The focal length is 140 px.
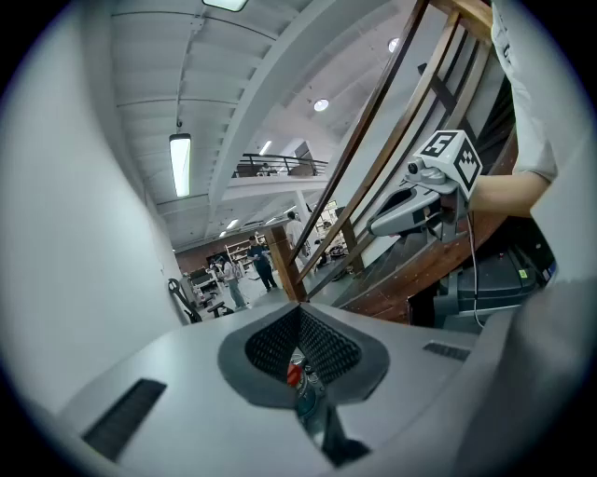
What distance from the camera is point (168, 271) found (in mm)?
1683

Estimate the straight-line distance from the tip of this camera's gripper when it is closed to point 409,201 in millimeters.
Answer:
178

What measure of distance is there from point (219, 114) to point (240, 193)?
6.933ft

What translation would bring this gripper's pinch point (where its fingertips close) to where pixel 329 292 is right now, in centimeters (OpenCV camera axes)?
(55.1, 95.1, 222.4)

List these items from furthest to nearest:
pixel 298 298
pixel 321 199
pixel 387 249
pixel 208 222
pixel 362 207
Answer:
1. pixel 208 222
2. pixel 362 207
3. pixel 387 249
4. pixel 298 298
5. pixel 321 199

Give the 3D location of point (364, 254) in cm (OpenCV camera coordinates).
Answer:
(115.9, 34.6, 231.0)

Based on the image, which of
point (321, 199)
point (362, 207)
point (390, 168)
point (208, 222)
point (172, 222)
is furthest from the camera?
point (208, 222)

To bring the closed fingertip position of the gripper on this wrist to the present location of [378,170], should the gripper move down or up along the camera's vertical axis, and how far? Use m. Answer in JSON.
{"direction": "up", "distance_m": 0.369}

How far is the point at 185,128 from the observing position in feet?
3.325

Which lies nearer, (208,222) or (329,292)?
(329,292)

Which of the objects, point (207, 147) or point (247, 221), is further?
point (247, 221)

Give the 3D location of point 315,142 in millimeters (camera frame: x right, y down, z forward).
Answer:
(822, -4290, 5754)

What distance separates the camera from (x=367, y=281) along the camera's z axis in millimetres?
1296

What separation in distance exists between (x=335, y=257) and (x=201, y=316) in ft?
11.723

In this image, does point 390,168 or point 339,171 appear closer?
point 339,171

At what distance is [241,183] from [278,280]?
251.0 cm

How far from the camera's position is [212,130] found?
1267 mm

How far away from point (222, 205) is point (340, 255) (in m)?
3.932

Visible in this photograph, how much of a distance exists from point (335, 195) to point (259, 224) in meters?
4.381

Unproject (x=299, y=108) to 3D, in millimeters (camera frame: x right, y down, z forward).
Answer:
(68, -4212, 3729)

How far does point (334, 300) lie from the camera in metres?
2.028

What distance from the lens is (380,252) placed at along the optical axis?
2017 millimetres

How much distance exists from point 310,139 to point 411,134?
520.0 centimetres

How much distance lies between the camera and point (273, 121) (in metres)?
3.895

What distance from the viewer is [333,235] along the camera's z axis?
908mm

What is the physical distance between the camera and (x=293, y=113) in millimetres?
3840

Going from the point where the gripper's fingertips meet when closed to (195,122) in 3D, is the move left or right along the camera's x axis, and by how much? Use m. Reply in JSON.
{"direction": "left", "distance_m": 1.088}
